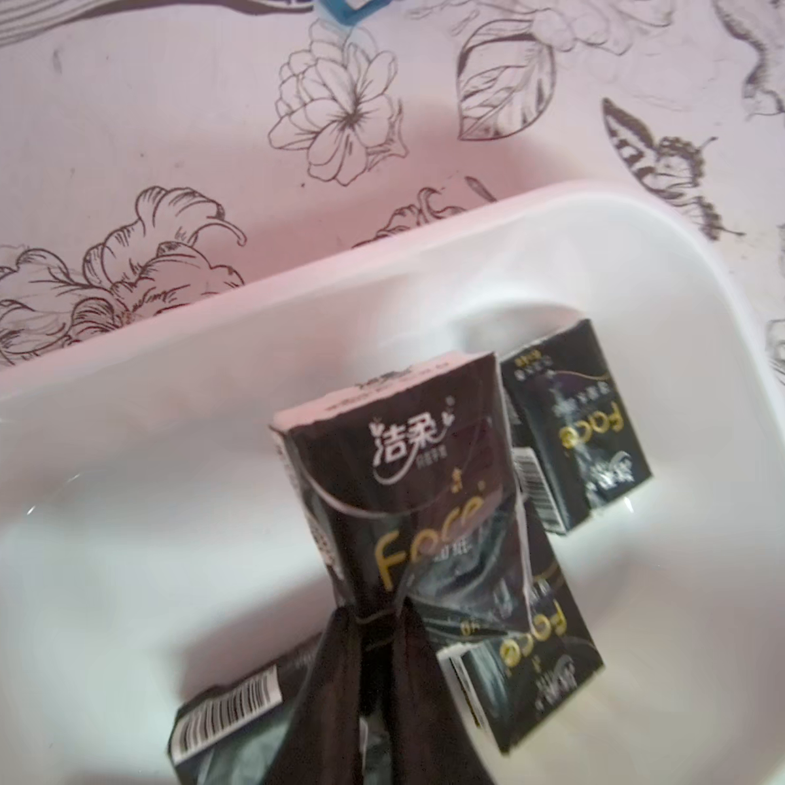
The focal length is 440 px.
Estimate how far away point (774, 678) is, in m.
0.133
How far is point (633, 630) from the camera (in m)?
0.175
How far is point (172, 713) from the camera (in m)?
0.140
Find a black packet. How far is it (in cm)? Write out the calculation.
Location: (579, 459)
Edge pixels: (531, 342), (599, 508)
Apparent size = sqrt((599 - 531)^2 + (508 - 342)^2) = 179 px
Real size ≈ 6.1 cm
Depth = focal length * real size / apparent size = 440 * 6.1 / 179 = 15.0 cm
